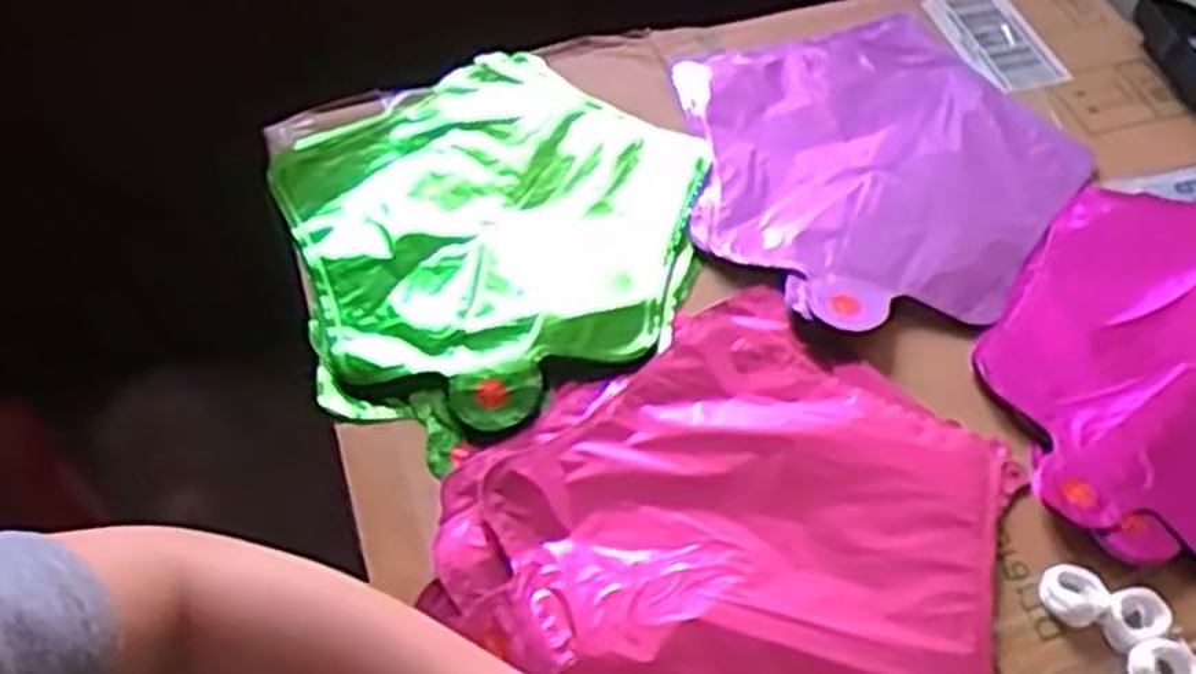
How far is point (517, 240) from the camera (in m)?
0.602
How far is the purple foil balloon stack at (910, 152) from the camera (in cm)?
65.2
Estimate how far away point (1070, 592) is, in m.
0.489
